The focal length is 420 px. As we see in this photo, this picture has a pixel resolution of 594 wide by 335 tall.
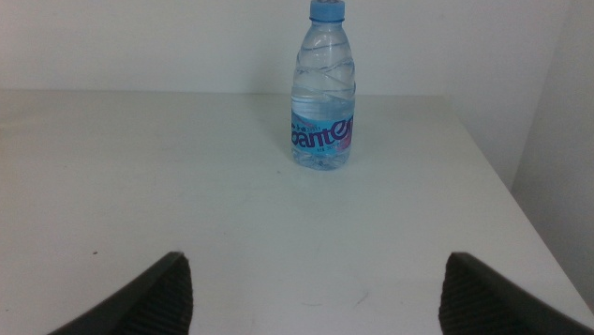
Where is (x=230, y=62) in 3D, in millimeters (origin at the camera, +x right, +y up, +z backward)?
(-97, 154, -624)

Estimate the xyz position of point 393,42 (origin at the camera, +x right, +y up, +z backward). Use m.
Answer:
(0.137, 0.176, -0.602)

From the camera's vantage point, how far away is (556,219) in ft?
1.97

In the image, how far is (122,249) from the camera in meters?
0.35

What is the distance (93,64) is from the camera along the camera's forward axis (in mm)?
630

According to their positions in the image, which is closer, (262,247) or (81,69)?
(262,247)

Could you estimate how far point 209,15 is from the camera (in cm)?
58.9

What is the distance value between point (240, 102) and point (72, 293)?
14.55 inches

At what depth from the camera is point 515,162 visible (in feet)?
2.31

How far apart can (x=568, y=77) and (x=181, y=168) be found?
519 millimetres

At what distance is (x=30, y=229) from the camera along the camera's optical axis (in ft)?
1.22

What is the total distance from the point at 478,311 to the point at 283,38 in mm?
553

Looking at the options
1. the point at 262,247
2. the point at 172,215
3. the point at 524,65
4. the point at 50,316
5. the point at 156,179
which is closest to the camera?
the point at 50,316

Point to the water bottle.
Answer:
(324, 87)

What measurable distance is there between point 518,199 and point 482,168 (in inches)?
11.53

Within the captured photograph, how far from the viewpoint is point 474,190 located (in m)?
0.43

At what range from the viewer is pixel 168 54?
0.62 meters

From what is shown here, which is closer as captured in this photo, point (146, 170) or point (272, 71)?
point (146, 170)
